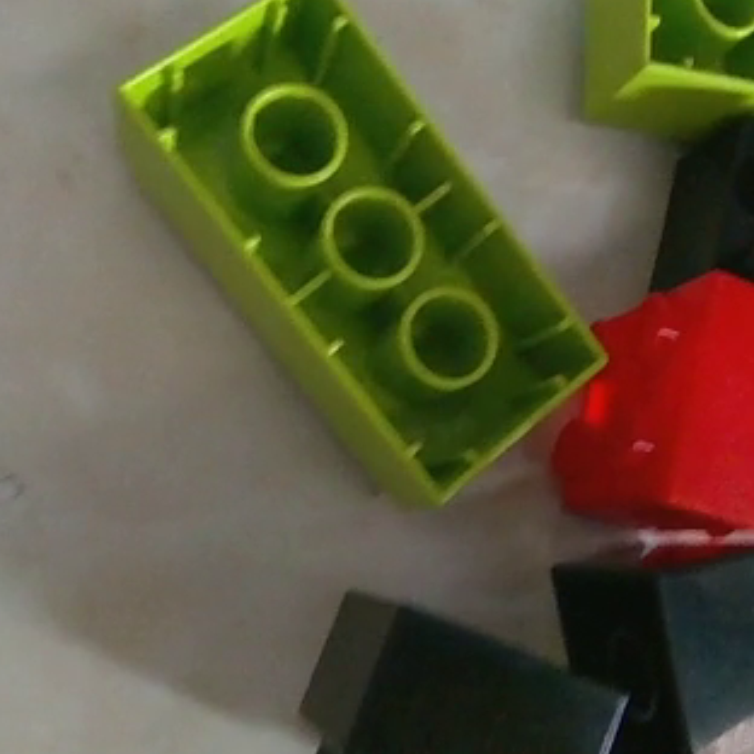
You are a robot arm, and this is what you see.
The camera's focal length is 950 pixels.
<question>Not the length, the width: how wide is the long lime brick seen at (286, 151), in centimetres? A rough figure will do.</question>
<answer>3</answer>
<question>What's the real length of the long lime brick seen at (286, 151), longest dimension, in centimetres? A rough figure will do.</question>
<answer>6</answer>
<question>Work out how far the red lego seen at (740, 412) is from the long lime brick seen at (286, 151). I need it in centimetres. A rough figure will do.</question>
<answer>7</answer>
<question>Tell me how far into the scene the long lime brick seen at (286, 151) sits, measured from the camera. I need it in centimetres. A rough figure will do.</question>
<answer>13</answer>
